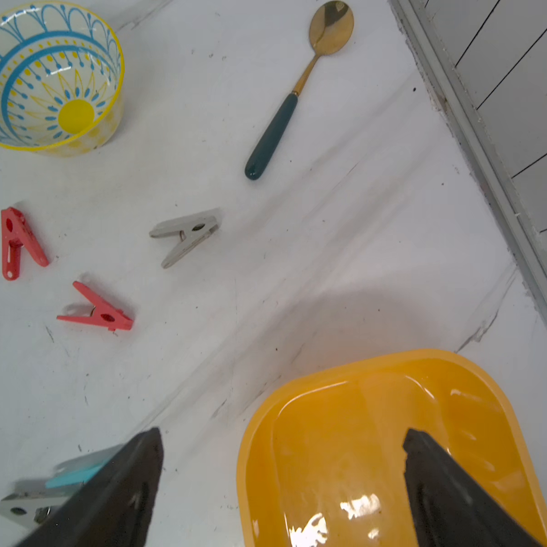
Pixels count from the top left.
Rotate the picture 90 degrees clockwise. Does the pale grey clothespin seen at [185, 234] end up below or above the spoon seen at [296, 90]?
A) below
B) above
B
Which direction, right or left, do you sweep the pale grey clothespin seen at [185, 234] to get it farther from the gripper, as the camera sees it?
A) left
B) right
A
To put the patterned bowl seen at [39, 76] dead centre, is aiming the camera a bit more to the right the correct fix?
A) no
B) yes
A
Does the patterned bowl seen at [39, 76] appear somewhere other than left of the photo's centre?
A) no
B) yes
A
